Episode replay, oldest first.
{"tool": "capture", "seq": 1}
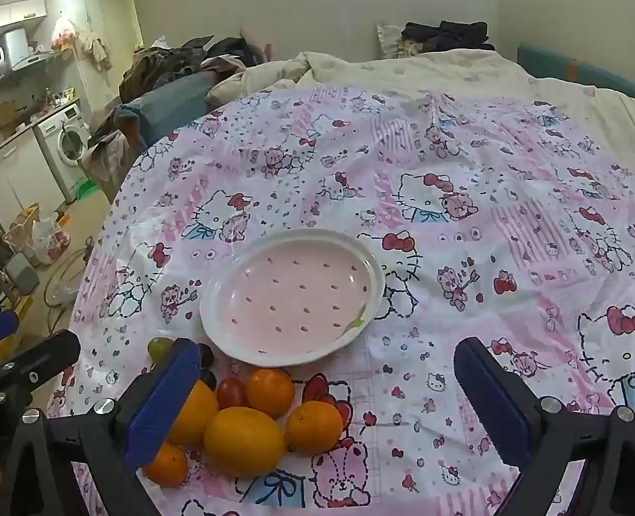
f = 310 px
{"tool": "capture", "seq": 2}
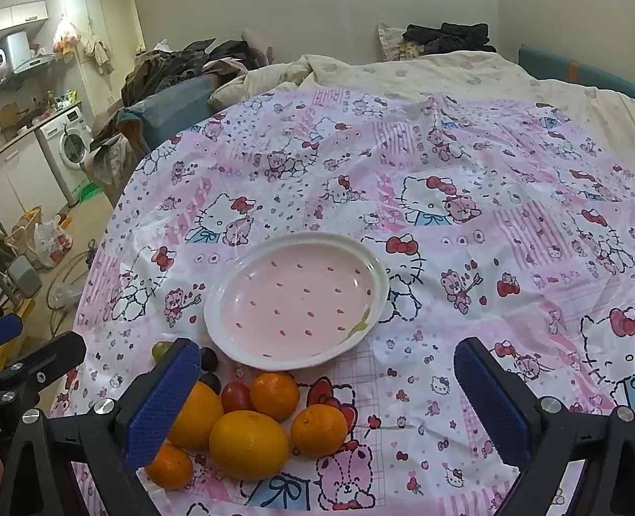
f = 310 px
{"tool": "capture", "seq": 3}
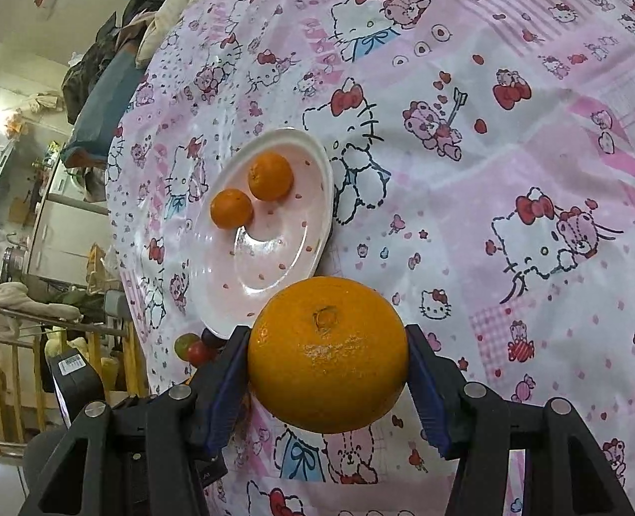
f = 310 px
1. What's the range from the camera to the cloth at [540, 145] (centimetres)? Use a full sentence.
Along the camera's viewing axis, the cloth at [540, 145] is 13.9cm out.
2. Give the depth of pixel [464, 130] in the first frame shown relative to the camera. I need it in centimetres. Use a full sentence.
The depth of pixel [464, 130] in the first frame shown is 56.6cm.
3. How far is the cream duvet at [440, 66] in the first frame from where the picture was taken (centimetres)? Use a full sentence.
The cream duvet at [440, 66] in the first frame is at a depth of 103.3cm.
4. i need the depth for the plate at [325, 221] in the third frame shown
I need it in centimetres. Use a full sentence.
Along the camera's viewing axis, the plate at [325, 221] in the third frame shown is 21.0cm out.
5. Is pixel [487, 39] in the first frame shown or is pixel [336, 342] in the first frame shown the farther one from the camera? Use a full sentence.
Of pixel [487, 39] in the first frame shown and pixel [336, 342] in the first frame shown, the camera is farther from pixel [487, 39] in the first frame shown.
